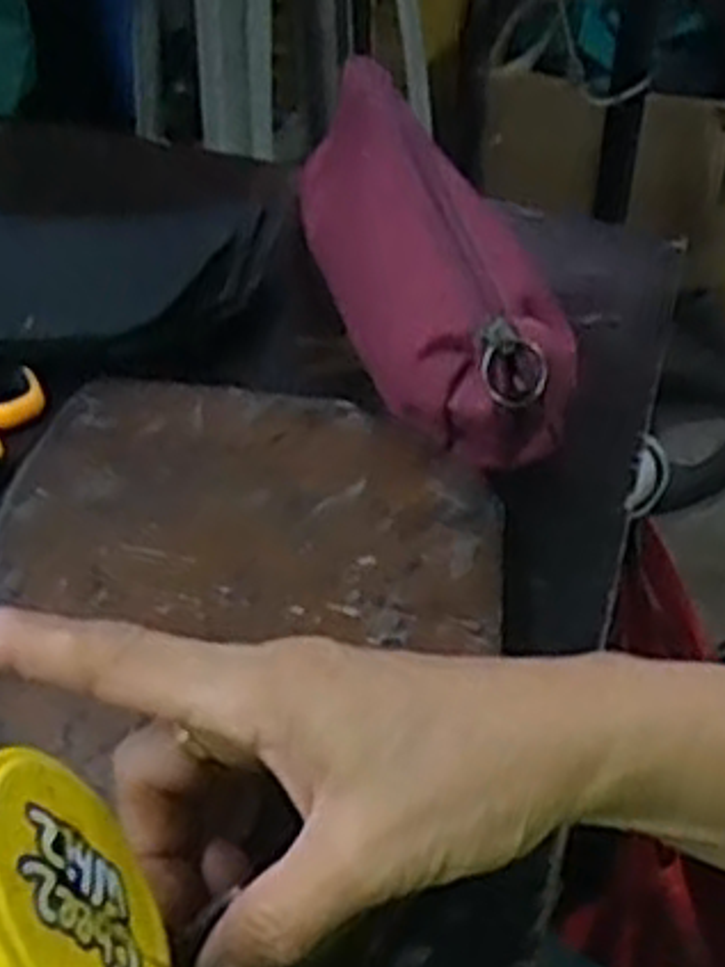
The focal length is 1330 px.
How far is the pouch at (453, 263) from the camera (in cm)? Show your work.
Endpoints: (336, 101), (553, 449)
Real span ≈ 16.7 cm
Span in pixels = √((553 - 336)² + (449 - 101)²) = 410 px
Depth = focal length × real span / span in pixels = 1330 × 16.7 / 410 = 54.2 cm
